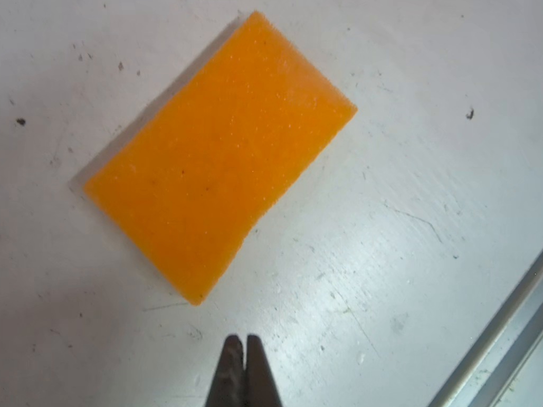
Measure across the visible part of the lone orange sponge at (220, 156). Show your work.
Actual size: about 11.6 cm
Edge pixels: (134, 244), (311, 64)
Apparent size = sqrt((311 - 134)^2 + (244 - 64)^2) = 252 px
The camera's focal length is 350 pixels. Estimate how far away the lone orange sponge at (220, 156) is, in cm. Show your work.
Distance from the camera = focal length * actual size / apparent size = 350 * 11.6 / 252 = 16.1 cm
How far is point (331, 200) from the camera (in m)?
0.185
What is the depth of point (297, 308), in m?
0.173
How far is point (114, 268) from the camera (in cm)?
16.6
